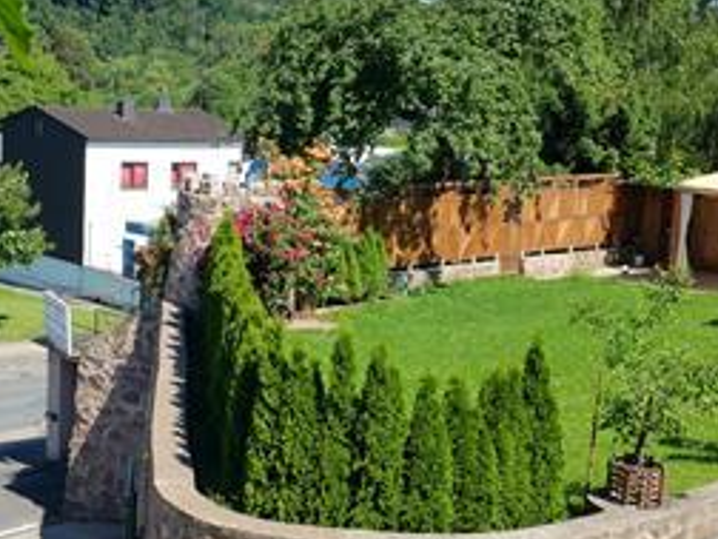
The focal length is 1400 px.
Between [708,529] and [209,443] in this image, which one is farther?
[209,443]

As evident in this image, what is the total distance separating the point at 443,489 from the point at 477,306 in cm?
1027

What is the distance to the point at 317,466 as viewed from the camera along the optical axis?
1311 centimetres

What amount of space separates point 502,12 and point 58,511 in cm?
1261

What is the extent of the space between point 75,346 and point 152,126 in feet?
131

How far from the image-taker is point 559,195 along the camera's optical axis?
27.4m

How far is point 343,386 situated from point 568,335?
8587mm

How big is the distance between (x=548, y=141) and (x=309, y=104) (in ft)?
24.3

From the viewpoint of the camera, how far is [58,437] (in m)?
27.3

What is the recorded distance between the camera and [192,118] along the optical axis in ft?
217

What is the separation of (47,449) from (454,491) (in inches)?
669

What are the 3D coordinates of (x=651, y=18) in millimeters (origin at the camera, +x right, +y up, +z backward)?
(7595, 6532, -36881)

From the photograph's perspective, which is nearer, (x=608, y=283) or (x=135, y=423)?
(x=135, y=423)

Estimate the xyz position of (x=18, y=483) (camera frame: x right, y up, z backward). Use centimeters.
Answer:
(-643, -403, -2621)

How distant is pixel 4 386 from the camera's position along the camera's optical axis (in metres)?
39.0

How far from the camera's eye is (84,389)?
2240 centimetres

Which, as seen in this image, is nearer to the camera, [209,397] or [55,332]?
[209,397]

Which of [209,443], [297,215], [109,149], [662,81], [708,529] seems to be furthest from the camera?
[109,149]

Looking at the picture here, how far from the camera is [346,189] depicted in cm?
2434

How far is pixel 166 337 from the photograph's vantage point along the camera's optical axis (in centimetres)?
1942

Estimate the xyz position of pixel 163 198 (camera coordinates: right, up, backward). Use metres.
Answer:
(-8.71, 3.17, -62.22)

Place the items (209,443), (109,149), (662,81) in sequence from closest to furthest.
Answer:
(209,443) → (662,81) → (109,149)

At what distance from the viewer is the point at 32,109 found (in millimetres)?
63562
